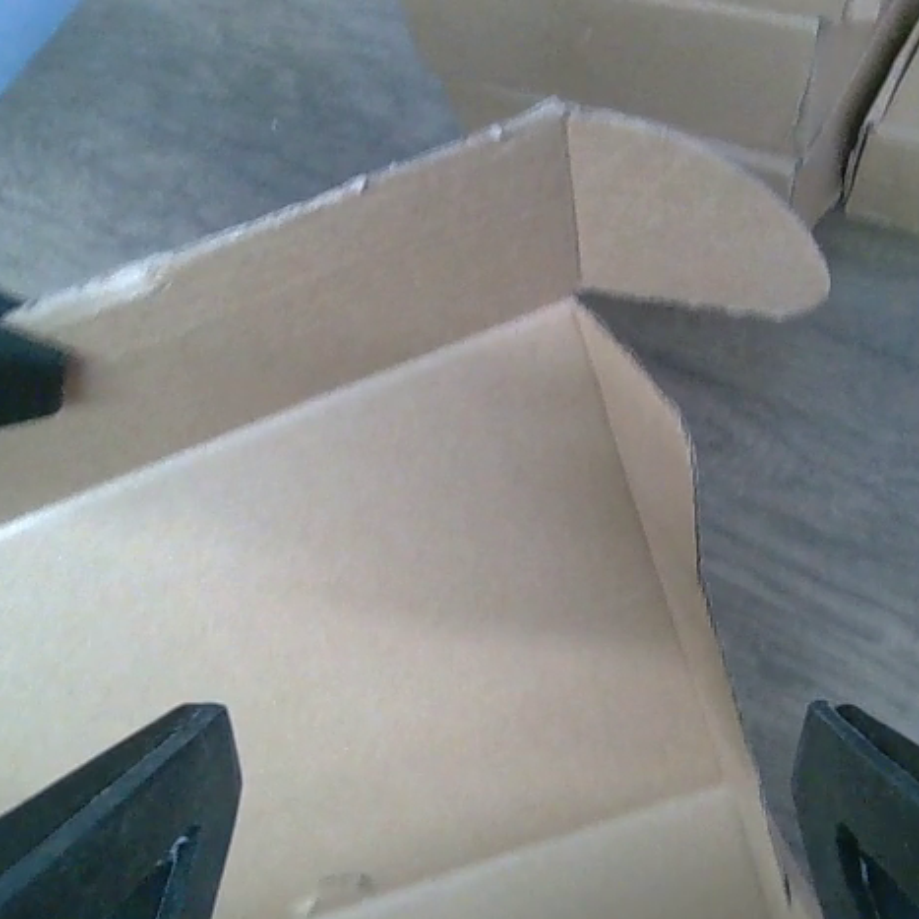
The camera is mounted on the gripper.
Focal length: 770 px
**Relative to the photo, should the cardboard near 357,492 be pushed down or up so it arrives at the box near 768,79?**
Up

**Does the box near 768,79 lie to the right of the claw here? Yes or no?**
Yes

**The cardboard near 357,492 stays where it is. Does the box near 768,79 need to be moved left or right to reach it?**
Left

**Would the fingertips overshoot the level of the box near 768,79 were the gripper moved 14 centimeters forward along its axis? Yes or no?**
No

